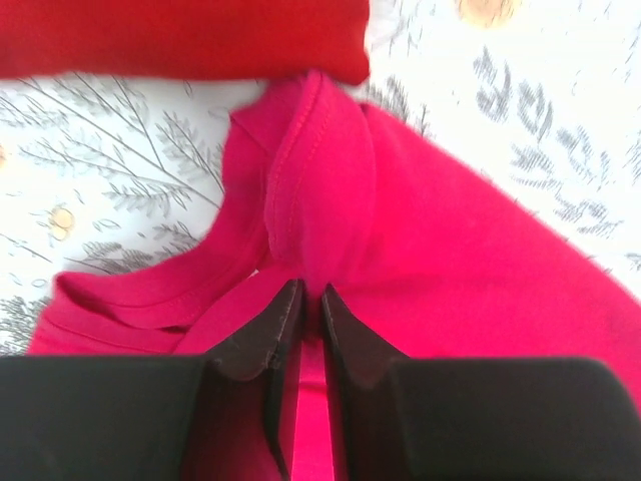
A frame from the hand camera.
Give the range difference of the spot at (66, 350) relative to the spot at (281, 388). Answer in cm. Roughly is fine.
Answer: 10 centimetres
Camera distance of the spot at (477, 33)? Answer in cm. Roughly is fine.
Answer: 17 centimetres
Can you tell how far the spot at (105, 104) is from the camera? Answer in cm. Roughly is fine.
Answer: 17 centimetres
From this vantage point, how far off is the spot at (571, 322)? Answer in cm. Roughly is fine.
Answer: 19 centimetres
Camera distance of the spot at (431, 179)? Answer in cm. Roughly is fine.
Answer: 16 centimetres
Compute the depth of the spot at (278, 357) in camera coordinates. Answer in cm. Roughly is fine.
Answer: 8 centimetres
